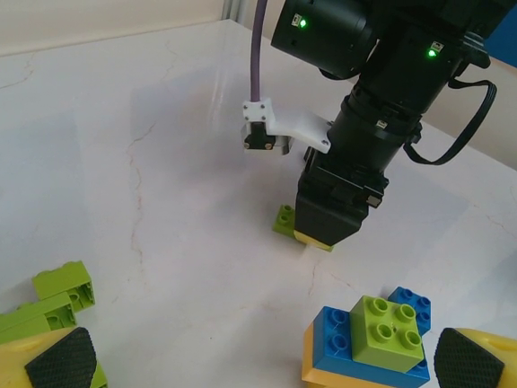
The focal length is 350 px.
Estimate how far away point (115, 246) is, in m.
0.30
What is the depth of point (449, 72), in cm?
22.7
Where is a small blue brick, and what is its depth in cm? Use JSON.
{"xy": [403, 295], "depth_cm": 30.8}
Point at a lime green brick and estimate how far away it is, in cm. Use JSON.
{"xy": [387, 340], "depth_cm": 17.8}
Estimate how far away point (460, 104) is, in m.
0.62
